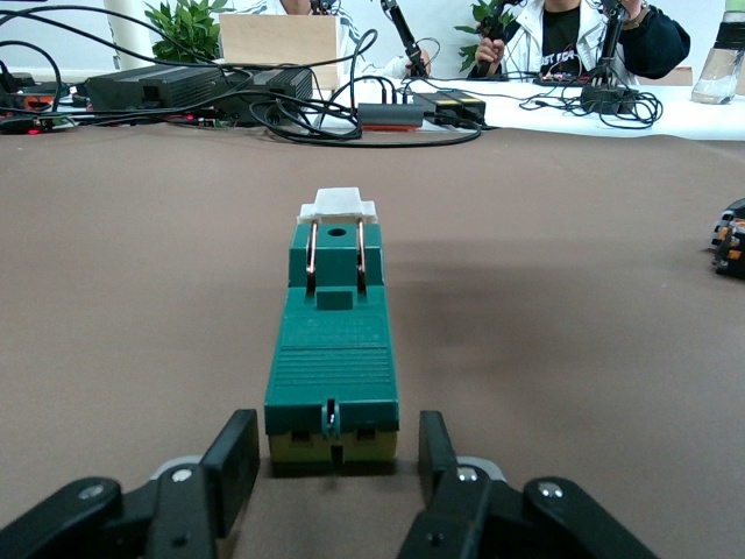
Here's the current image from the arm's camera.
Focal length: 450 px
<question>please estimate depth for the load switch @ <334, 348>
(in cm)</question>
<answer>Maybe 16.4 centimeters.</answer>
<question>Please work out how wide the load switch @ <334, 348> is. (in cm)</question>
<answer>Best guess: 4.3 centimeters.</answer>
